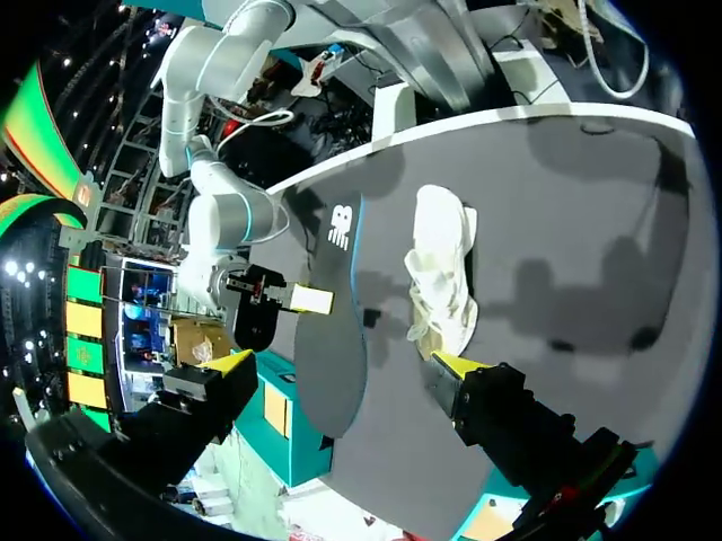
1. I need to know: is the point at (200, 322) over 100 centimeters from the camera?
yes
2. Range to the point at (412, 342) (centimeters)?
43.3
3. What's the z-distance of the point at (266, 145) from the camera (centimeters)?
191.7
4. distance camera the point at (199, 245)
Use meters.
0.369
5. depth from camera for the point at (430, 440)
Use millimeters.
355
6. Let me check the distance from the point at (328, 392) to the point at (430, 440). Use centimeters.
32.1
